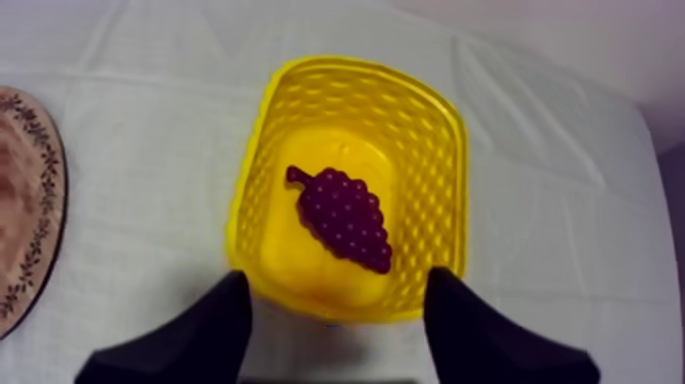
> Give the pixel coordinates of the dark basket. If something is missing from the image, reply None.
None
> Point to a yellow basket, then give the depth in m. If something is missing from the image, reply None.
(258, 143), 0.295 metres
